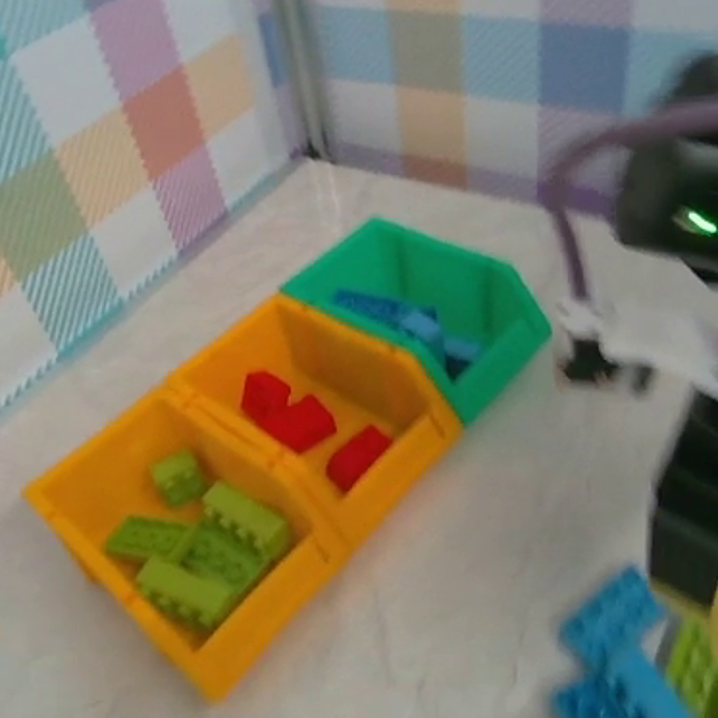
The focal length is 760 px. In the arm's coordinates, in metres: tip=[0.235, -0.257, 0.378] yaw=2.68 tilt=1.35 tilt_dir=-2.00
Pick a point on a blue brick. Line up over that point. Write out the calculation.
Blue brick: pixel (611, 622)
Where the gripper would land: below the picture
Offset right in the picture ≈ 0.103 m
Offset up in the picture ≈ 0.172 m
Picture right, in the arm's axes = (cos(yaw), sin(yaw)) = (cos(2.68), sin(2.68)) = (-0.895, 0.445)
Picture up, in the arm's axes = (-sin(yaw), cos(yaw)) = (-0.445, -0.895)
Move = offset right * picture right + offset up * picture up = 0.103 * (-0.895, 0.445) + 0.172 * (-0.445, -0.895) = (-0.169, -0.108) m
Target = tip + move = (0.235, -0.257) + (-0.169, -0.108) = (0.066, -0.365) m
Length of the move = sqrt((-0.169)^2 + (-0.108)^2) = 0.201 m
Lined up to begin with (within 0.02 m)? 0.201 >= 0.02, so no
